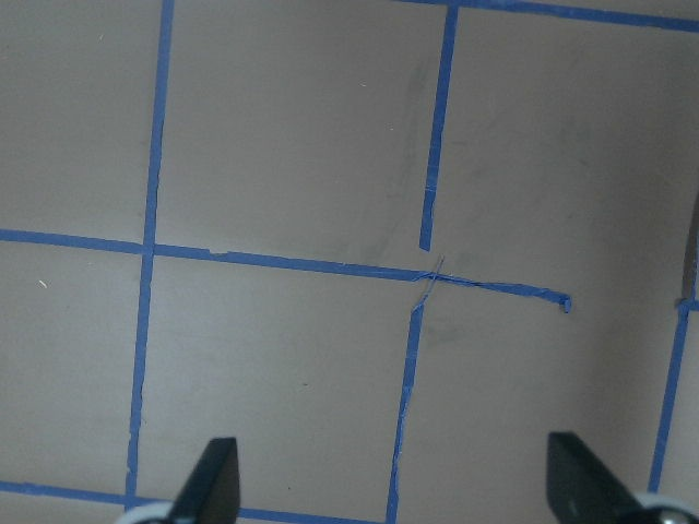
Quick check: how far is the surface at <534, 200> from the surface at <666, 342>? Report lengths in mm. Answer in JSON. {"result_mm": 178}
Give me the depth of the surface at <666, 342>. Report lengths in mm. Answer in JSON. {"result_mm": 459}
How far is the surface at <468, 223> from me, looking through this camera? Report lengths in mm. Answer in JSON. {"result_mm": 451}
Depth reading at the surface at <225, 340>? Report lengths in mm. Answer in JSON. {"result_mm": 463}
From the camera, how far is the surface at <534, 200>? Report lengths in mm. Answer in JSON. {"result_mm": 448}
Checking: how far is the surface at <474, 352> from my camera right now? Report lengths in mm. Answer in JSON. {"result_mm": 462}
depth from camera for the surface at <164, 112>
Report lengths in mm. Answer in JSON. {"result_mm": 446}
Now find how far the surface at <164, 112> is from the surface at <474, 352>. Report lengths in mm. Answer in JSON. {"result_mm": 350}
